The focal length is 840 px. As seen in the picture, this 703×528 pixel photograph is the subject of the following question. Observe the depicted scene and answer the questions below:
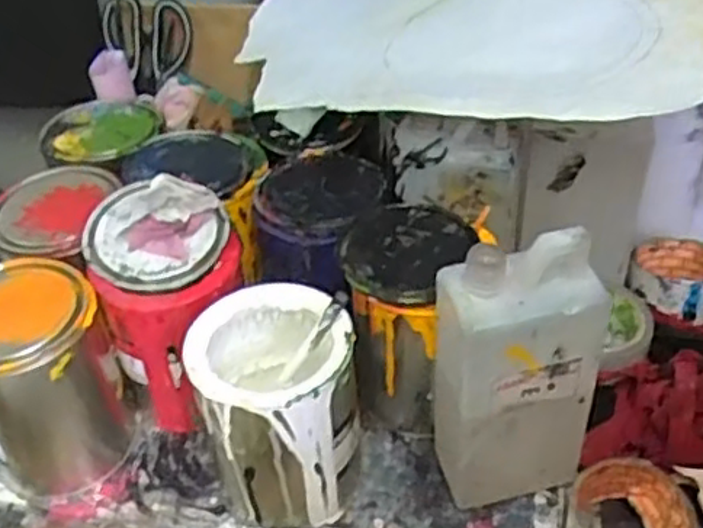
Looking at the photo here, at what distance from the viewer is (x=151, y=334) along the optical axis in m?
0.595

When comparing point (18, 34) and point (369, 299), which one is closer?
point (369, 299)

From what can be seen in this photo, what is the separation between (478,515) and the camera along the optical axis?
0.601m

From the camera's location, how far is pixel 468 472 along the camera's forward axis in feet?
1.878

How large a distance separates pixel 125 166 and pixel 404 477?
0.332 meters

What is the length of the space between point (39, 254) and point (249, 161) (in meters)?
0.181

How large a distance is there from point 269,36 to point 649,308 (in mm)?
408

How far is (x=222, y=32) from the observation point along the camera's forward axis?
0.815 m

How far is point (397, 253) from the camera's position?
0.596m

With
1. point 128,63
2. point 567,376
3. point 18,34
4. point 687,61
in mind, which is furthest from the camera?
point 18,34

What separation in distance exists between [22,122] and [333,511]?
27.84 inches

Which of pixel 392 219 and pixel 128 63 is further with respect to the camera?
pixel 128 63

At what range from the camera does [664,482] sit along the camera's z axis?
1.883 feet

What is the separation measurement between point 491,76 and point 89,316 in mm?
342

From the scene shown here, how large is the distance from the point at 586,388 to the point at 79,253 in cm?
37.0

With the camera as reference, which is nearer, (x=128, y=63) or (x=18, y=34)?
(x=128, y=63)

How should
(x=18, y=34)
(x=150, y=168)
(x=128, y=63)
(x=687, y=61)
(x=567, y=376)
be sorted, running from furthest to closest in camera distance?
(x=18, y=34)
(x=128, y=63)
(x=150, y=168)
(x=687, y=61)
(x=567, y=376)

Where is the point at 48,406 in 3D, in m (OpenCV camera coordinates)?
(-0.213, 0.101, 0.598)

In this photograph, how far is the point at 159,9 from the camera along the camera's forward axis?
80.2cm

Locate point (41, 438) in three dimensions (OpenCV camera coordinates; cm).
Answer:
(-22.2, 12.5, 60.8)

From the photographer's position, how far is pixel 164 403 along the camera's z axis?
2.125ft

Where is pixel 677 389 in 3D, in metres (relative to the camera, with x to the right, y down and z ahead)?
(0.246, 0.095, 0.627)

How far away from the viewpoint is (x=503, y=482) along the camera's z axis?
1.930 feet
